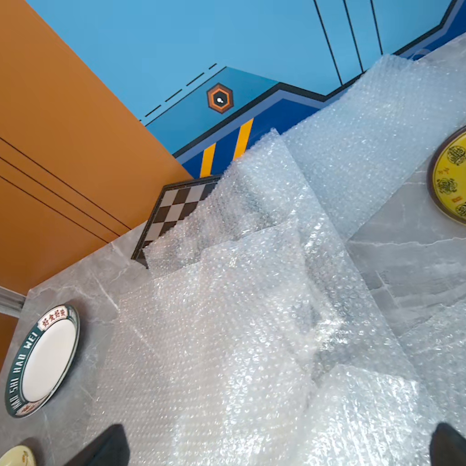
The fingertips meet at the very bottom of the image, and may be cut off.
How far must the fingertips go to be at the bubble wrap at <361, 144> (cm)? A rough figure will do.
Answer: It measures 42 centimeters.
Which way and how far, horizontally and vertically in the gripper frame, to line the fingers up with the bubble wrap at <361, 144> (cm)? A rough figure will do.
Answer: You'd move 11 centimeters right and 4 centimeters up.
